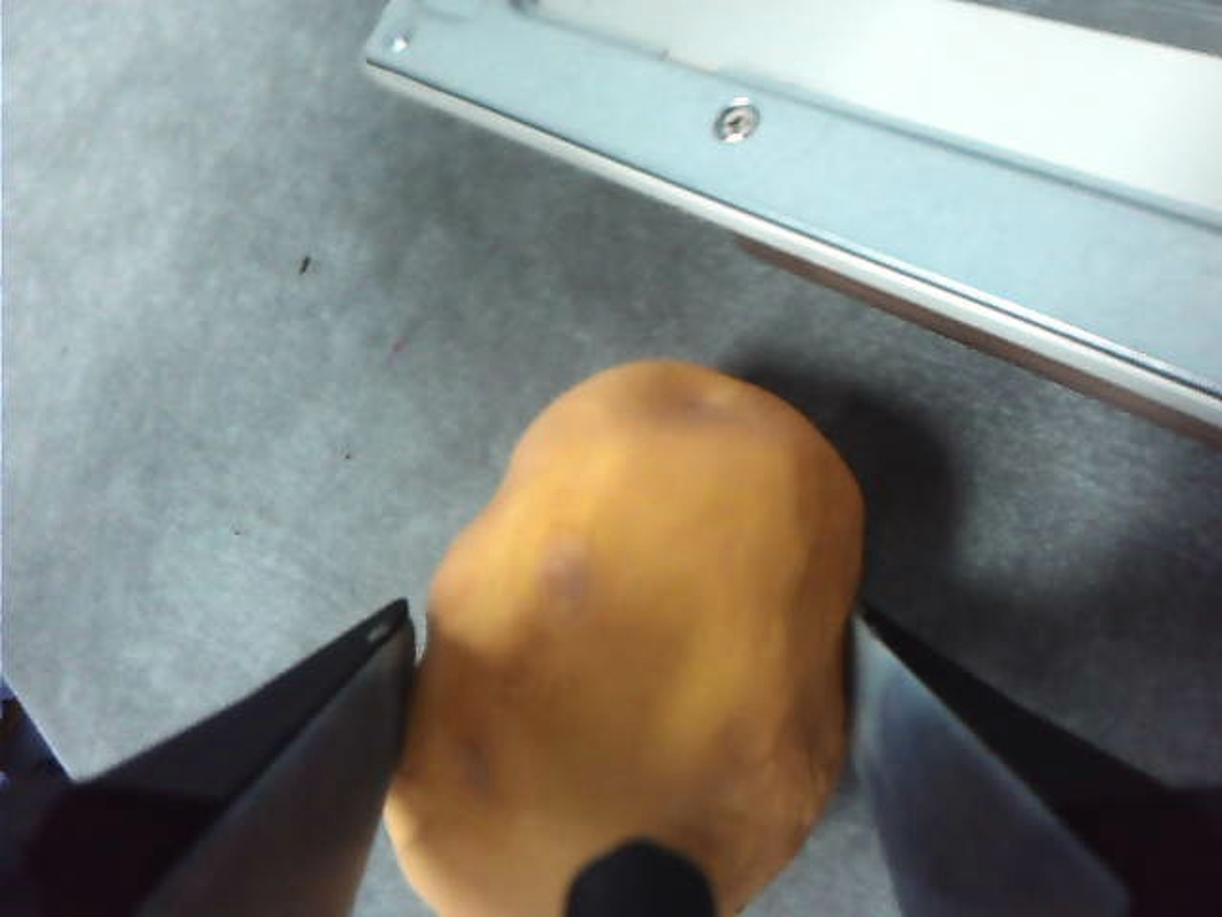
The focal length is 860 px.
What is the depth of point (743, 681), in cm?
10.6
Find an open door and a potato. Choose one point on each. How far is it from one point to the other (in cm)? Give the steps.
Open door: pixel (860, 172), depth ≈ 11.7 cm
Potato: pixel (650, 575), depth ≈ 10.9 cm
Offset in the image plane ≈ 6.1 cm
Depth offset = 11.7 − 10.9 = 0.8 cm
Straight-line distance = √(offset in the image plane² + depth offset²) = √(6.1² + 0.8²) = 6.2 cm
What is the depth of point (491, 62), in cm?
15.3
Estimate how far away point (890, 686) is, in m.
0.108
